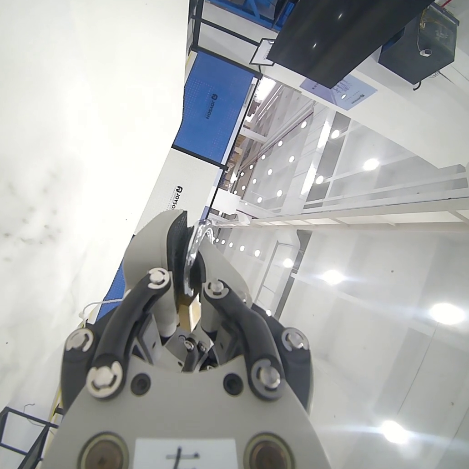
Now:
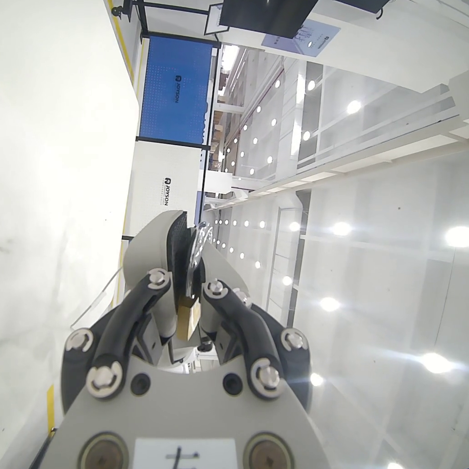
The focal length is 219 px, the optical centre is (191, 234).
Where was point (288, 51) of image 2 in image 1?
[323, 98]
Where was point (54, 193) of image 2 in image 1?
[99, 192]
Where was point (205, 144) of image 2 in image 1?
[224, 164]
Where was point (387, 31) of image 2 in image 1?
[420, 103]
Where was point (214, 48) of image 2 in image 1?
[254, 78]
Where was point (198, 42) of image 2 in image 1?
[241, 68]
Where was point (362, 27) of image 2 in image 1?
[397, 94]
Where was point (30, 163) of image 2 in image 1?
[92, 164]
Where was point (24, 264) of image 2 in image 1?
[57, 255]
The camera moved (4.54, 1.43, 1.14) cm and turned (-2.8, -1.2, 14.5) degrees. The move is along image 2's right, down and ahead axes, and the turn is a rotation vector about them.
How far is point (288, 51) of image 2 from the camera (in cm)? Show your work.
Match in image 1: (323, 98)
Lens distortion: too large to triangulate
Depth by eye ≈ 293.0 cm
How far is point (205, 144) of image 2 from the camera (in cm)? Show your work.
Match in image 1: (224, 164)
Lens distortion: small
Corrected for the turn = (224, 164) rotated by (2.8, 1.2, -14.5) degrees = (209, 145)
Disparity in x = 209 − 205 = 4 px, too small to triangulate
Depth by eye ≈ 320.1 cm
